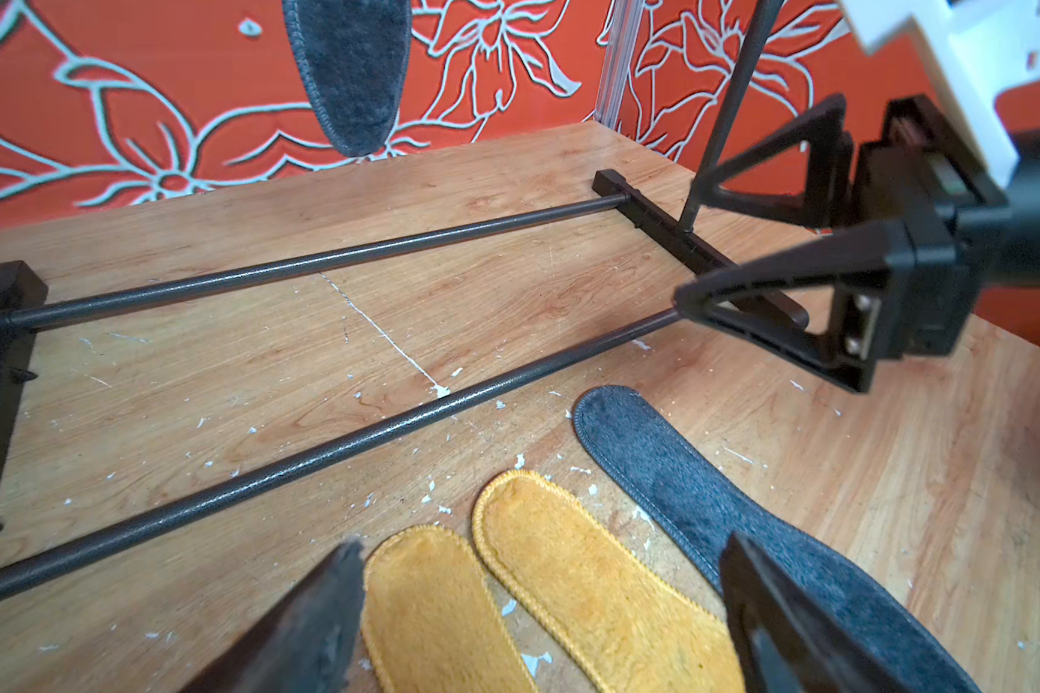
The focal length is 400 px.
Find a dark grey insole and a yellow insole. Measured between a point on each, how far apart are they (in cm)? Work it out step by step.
Dark grey insole: pixel (662, 472), depth ~ 26.7 cm
Yellow insole: pixel (650, 647), depth ~ 20.0 cm
Gap across the image ~ 6.6 cm
Depth gap = 26.7 - 20.0 = 6.7 cm
Total distance = sqrt(gap across the image**2 + depth gap**2) = sqrt(6.6**2 + 6.7**2) = 9.4 cm
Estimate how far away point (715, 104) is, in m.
0.673
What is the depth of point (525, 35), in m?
0.617
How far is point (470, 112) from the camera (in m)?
0.622
